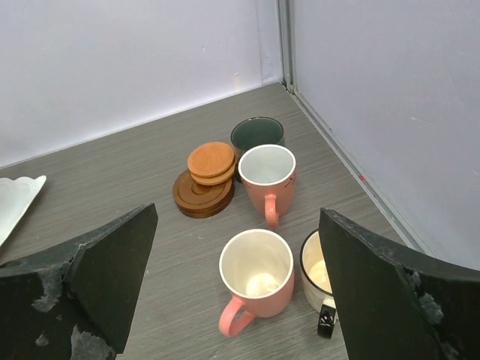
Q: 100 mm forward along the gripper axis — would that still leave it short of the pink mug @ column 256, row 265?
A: nope
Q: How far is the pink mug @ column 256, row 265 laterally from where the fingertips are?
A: From here, 1 in right.
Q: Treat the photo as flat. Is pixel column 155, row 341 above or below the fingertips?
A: In the photo, pixel column 155, row 341 is below the fingertips.
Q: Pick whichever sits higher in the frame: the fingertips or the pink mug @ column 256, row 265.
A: The fingertips are higher in the frame.
